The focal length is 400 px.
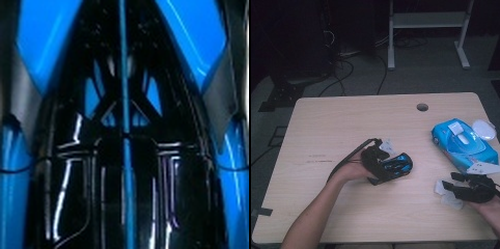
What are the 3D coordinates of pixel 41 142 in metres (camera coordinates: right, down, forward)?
(-0.018, 0.004, 0.084)

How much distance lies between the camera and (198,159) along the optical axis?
0.084 metres

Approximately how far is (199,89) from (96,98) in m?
0.022

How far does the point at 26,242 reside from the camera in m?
0.078

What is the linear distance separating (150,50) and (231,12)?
21mm

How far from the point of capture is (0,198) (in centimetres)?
8.2

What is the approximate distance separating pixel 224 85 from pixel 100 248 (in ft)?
0.143

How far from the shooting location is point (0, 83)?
0.090 meters

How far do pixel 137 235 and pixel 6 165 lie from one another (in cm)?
3.1

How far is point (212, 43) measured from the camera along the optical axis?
92mm

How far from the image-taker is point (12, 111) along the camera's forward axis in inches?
3.41

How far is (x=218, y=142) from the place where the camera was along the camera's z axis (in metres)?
0.086

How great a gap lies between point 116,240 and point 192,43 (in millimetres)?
46

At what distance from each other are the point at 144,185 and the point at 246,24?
4.6 cm

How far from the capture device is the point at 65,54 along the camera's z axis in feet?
0.294

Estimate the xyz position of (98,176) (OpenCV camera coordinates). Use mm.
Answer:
(-5, 10, 79)

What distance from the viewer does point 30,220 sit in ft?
0.260

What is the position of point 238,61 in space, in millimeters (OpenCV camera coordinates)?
(25, -14, 93)
